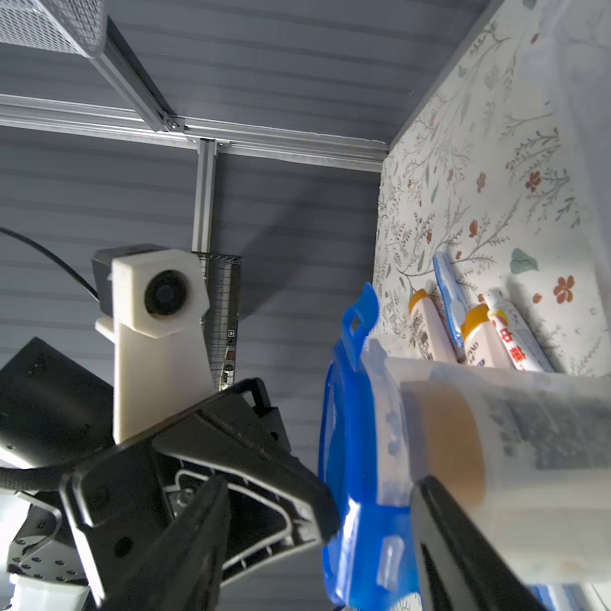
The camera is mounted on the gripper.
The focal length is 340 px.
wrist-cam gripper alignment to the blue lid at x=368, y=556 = right by 0.5in; down by 0.6in
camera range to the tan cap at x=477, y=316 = 10.5in
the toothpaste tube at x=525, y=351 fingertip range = 7.2in
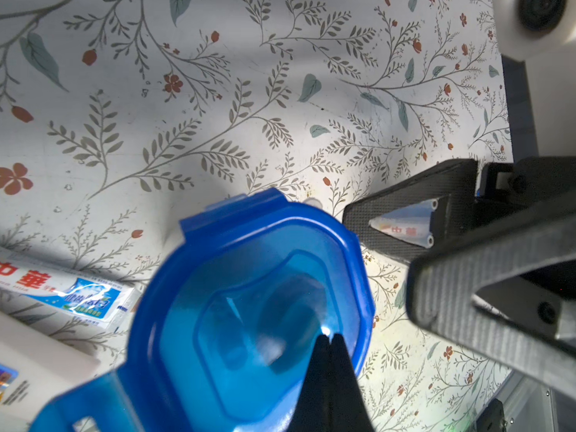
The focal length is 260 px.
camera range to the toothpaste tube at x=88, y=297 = 6.5in
